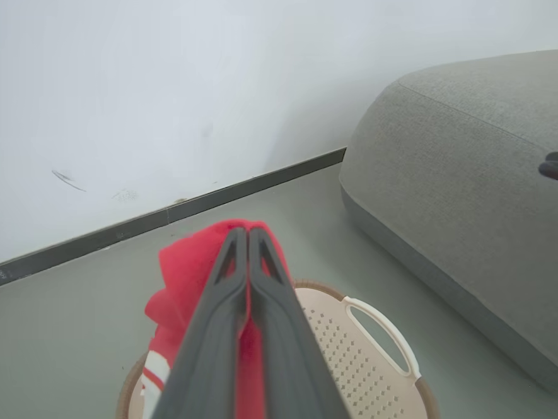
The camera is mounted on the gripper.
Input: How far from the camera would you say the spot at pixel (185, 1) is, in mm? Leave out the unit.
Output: 425
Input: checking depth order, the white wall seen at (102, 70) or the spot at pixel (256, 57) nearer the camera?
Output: white wall seen at (102, 70)
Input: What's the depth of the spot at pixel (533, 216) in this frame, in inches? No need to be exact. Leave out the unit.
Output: 15
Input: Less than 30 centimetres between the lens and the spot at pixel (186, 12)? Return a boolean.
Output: False
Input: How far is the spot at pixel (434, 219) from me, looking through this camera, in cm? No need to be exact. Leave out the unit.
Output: 48
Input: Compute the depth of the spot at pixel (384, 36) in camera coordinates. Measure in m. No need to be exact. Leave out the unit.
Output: 0.72
